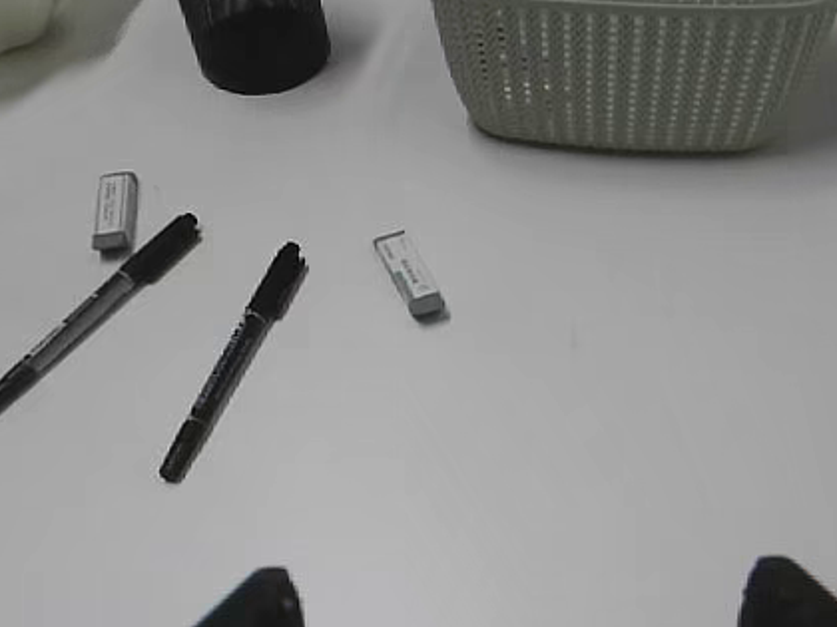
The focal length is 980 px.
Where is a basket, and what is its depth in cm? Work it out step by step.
Location: (632, 70)
Edges: (451, 75), (806, 75)
Apparent span = 806 - 451 = 355 px
Actual span ≈ 17.7 cm
Depth = focal length * actual span / apparent span = 980 * 17.7 / 355 = 48.9 cm
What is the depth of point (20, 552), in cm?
38.7
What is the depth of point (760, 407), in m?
0.422
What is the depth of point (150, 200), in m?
0.510
